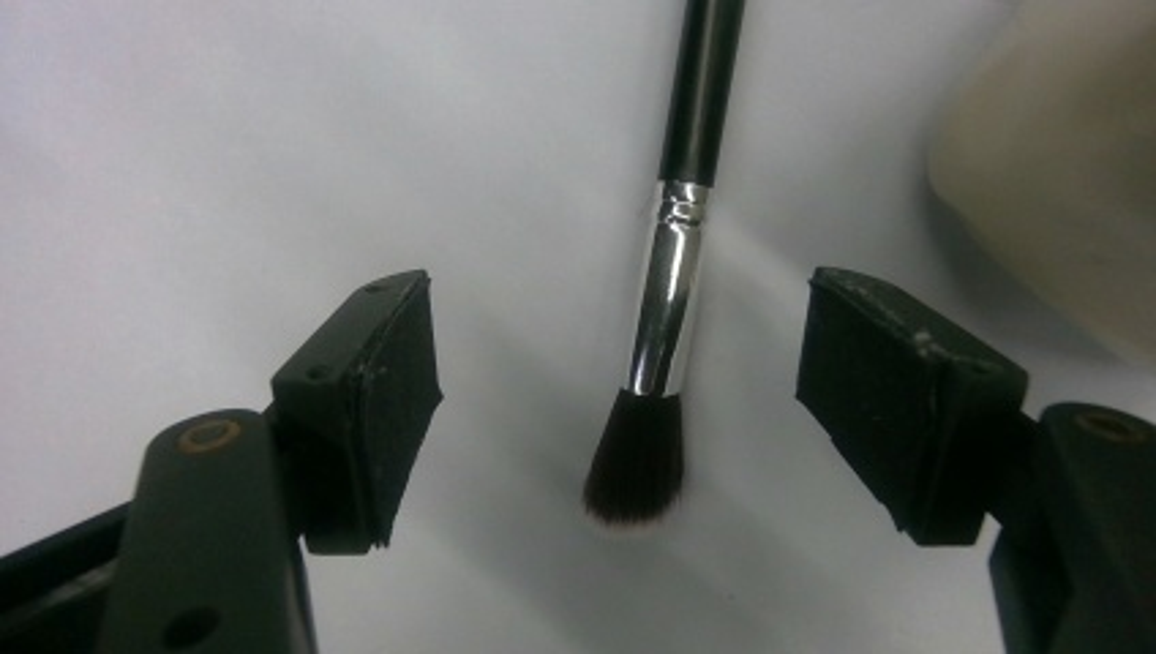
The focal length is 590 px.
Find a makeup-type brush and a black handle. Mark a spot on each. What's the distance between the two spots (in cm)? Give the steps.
Makeup-type brush: at (636, 470), depth ≈ 13.0 cm
Black handle: at (707, 61), depth ≈ 11.9 cm
Difference across the image ≈ 8.6 cm
Depth difference = 13.0 - 11.9 = 1.1 cm
Straight-line distance = √(difference across the image² + depth difference²) = √(8.6² + 1.1²) = 8.7 cm
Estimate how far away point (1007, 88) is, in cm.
9.0
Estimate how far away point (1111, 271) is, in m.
0.09
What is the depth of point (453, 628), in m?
0.16
